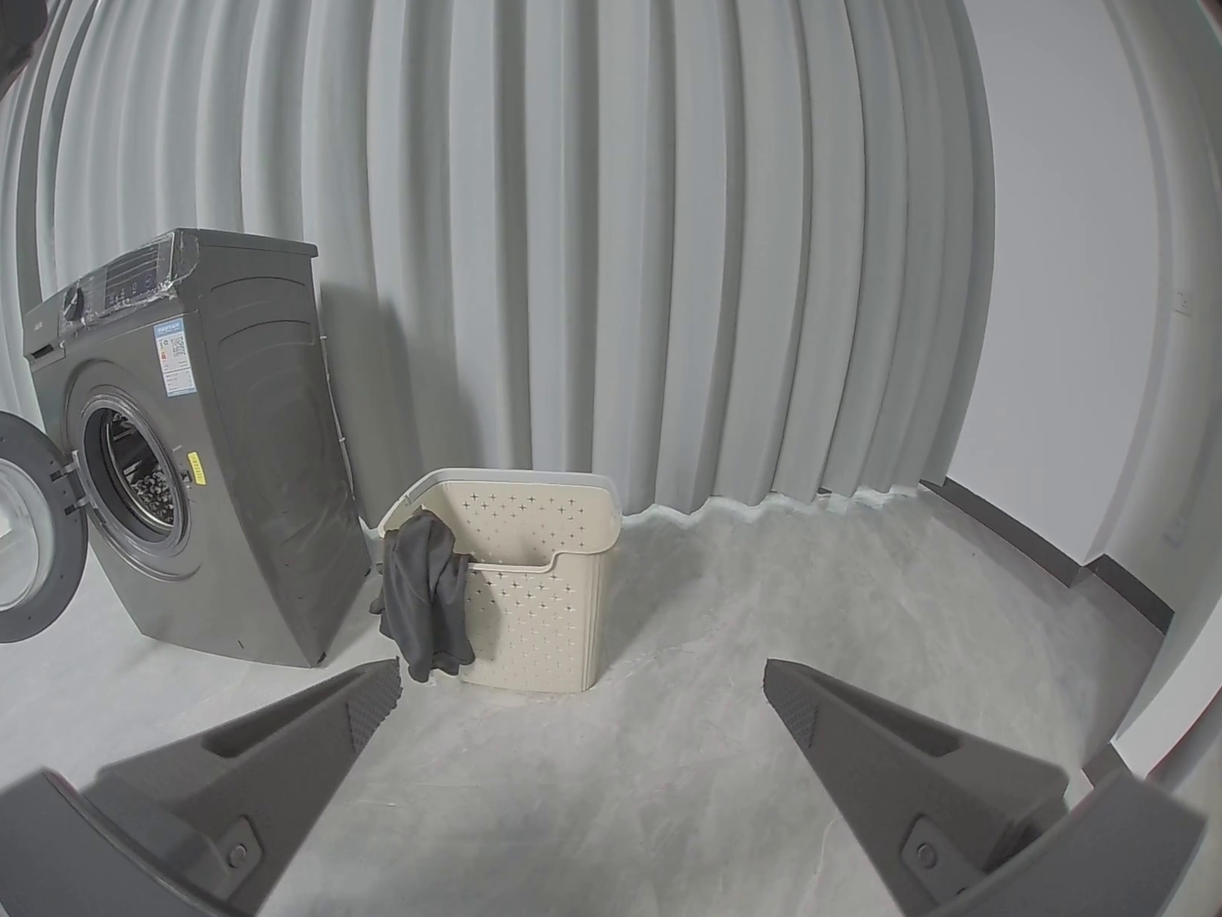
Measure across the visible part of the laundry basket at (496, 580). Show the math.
Actual size ≈ 42.3 cm
Edges: (492, 686), (501, 471)
Size in pixels = √((501 − 492)² + (686 − 471)²) = 215 px
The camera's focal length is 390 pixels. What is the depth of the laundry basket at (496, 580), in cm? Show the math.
Depth = focal length × actual size ÷ size in pixels = 390 × 42.3 ÷ 215 = 76.7 cm
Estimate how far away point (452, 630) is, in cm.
54.0
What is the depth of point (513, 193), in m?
0.855
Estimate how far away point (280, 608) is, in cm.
60.7
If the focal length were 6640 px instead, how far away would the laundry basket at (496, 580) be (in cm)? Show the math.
Depth = focal length × actual size ÷ size in pixels = 6640 × 42.3 ÷ 215 = 1306.4 cm
